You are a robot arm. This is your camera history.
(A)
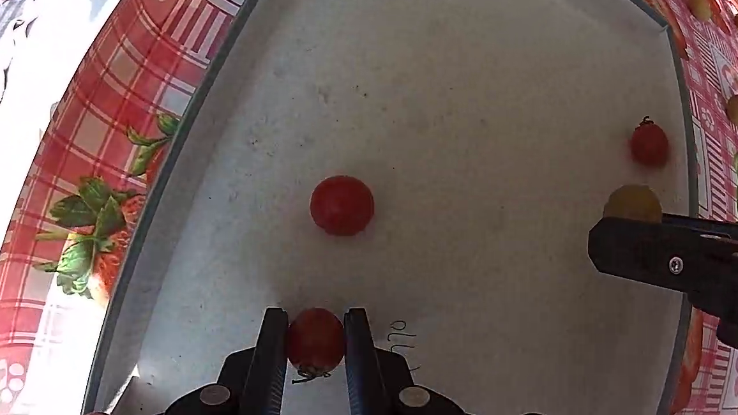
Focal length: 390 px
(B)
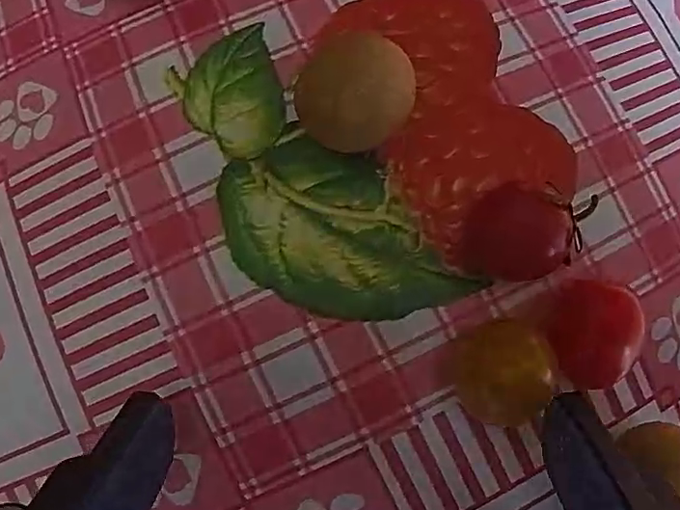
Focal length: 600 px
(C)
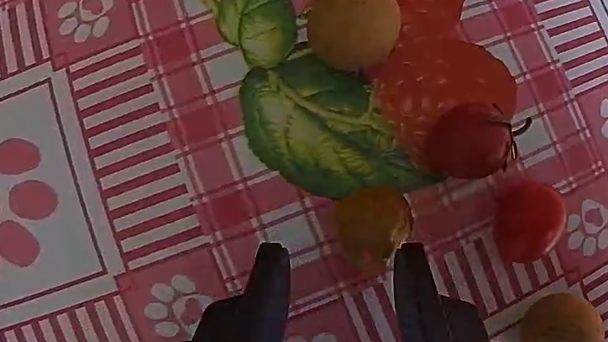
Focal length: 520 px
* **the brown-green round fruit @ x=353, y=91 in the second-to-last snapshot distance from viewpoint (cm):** 12
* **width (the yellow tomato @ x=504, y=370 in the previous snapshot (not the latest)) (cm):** 2
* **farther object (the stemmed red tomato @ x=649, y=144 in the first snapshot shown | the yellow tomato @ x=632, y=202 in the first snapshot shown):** stemmed red tomato
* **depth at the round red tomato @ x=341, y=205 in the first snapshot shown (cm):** 12
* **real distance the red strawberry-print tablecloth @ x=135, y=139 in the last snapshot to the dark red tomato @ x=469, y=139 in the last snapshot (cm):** 9
